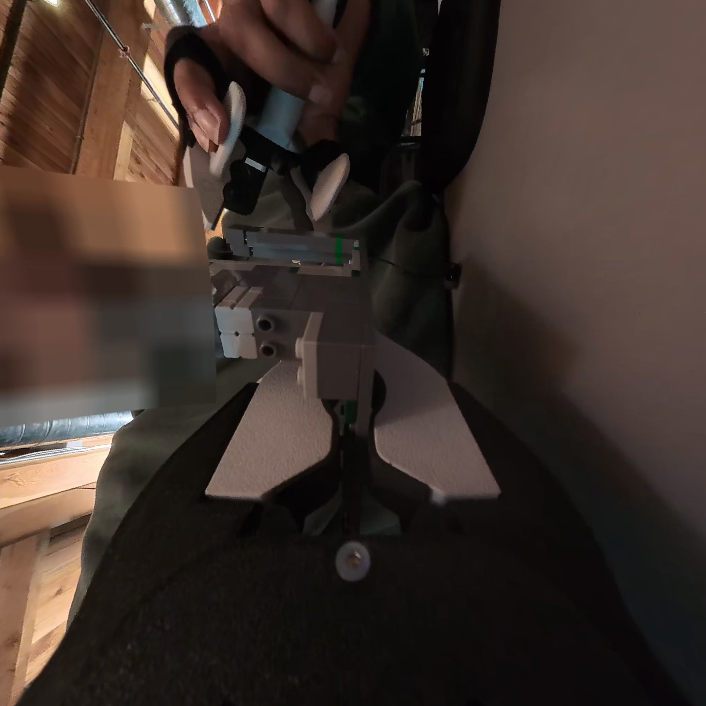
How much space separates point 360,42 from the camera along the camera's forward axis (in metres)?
0.211

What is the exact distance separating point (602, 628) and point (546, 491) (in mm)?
23

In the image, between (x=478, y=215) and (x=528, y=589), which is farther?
(x=478, y=215)

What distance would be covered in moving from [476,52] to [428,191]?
140 millimetres

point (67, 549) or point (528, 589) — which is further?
point (67, 549)

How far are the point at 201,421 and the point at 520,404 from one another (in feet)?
0.903

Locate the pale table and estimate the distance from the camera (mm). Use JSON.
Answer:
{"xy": [573, 229], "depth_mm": 106}

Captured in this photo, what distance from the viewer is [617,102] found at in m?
0.087

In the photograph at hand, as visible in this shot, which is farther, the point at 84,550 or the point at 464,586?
the point at 84,550

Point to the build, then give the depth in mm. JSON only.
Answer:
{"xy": [336, 343], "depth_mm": 70}

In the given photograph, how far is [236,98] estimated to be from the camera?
0.149 meters

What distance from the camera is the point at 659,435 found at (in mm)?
74

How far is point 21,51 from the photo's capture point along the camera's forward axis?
225.6 centimetres

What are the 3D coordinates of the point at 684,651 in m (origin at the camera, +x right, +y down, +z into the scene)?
(0.075, 0.067, 0.067)

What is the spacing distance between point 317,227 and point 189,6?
14.830 ft

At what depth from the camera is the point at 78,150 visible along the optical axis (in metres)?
2.680

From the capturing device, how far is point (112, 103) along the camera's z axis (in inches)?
108.74

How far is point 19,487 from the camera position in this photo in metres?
1.762

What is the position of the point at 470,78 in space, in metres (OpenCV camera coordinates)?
(0.073, -0.172, 0.186)
